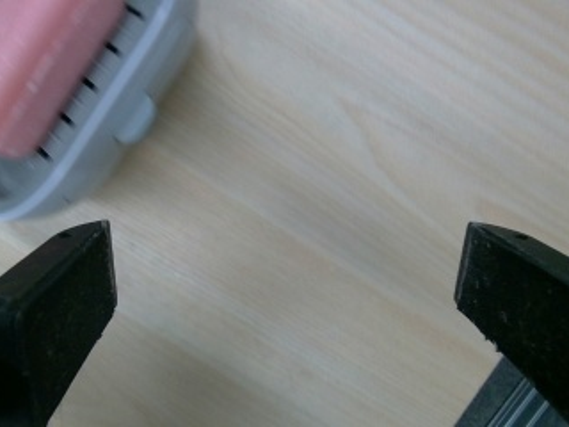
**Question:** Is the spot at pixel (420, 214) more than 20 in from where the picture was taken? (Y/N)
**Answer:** N

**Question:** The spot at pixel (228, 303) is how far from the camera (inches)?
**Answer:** Roughly 7.9 in.

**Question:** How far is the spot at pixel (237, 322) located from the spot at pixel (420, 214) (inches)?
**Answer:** 4.3 in or so.

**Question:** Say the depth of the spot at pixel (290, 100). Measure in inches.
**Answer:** 7.6 in or so.

